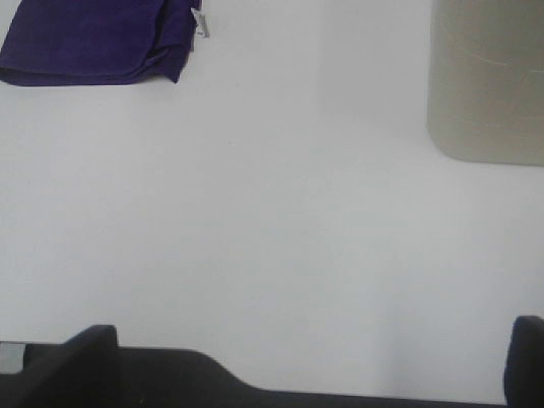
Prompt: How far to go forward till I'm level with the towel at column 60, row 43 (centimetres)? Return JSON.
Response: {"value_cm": 37.8}

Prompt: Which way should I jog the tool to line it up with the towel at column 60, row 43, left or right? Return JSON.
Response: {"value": "left"}

